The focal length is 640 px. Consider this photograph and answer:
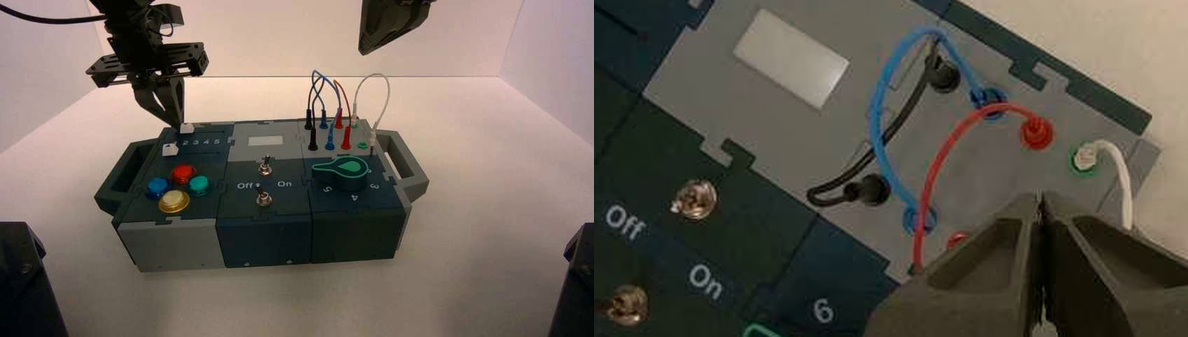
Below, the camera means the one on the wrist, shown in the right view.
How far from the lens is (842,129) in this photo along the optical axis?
28.3cm

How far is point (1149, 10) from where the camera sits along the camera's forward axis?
0.332m

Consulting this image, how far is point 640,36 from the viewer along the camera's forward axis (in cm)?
30.7

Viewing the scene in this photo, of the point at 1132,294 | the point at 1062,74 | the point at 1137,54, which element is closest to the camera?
the point at 1132,294

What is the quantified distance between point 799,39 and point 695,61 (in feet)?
0.160

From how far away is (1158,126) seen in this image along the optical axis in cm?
32.9

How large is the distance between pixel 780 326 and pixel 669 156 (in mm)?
89

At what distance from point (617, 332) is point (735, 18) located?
0.144 m

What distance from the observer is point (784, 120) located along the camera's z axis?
29.0cm

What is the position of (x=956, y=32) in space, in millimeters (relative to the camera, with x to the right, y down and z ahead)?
(29, -59, 271)

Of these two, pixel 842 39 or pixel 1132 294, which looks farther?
pixel 842 39

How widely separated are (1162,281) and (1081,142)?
176mm

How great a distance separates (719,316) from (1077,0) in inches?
9.45

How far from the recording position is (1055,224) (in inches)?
4.65

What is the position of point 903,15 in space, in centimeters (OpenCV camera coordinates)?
(0.6, -6.7, 27.8)

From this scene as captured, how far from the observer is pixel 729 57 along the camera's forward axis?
297 millimetres

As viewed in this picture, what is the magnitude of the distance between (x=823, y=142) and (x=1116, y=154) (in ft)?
0.412

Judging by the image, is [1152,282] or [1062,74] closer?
[1152,282]

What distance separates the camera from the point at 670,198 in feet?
0.987

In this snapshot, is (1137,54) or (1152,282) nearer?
(1152,282)

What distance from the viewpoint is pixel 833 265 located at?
282mm

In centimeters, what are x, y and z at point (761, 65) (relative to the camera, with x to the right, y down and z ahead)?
(-5.6, -4.7, 29.3)

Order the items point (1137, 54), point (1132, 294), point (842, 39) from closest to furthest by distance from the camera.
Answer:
1. point (1132, 294)
2. point (842, 39)
3. point (1137, 54)
